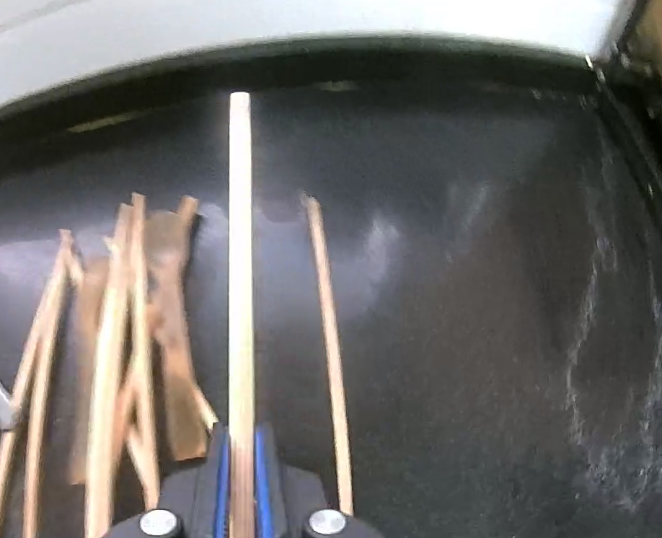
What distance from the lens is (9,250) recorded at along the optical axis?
287mm

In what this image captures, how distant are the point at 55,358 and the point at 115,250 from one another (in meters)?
0.088

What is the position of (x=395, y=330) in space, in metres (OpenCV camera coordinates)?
(0.042, 0.038, 0.277)

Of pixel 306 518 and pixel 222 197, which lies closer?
pixel 306 518

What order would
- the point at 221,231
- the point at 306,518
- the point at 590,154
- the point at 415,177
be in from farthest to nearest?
the point at 590,154 → the point at 415,177 → the point at 221,231 → the point at 306,518

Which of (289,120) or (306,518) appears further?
(289,120)

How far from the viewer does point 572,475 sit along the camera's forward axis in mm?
241

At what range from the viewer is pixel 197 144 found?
34.0 cm

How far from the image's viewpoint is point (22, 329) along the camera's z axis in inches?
10.14

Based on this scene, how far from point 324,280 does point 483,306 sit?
4.35 inches

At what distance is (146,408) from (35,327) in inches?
4.42

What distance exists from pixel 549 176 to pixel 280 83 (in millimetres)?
249

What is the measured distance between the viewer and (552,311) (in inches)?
11.56

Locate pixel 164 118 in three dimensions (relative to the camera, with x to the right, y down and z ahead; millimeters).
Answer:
(-140, -137, 354)

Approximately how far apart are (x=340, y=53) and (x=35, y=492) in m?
0.413

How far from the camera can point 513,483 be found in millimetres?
238

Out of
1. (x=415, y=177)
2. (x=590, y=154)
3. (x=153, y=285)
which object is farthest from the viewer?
(x=590, y=154)

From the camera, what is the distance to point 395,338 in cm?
27.5

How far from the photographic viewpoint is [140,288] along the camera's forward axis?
0.866 feet

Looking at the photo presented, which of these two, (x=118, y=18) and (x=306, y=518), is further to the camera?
(x=118, y=18)

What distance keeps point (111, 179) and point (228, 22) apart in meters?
0.165

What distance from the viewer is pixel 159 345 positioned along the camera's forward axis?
0.831 feet

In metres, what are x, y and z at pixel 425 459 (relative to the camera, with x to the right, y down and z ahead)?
(0.060, 0.110, 0.242)
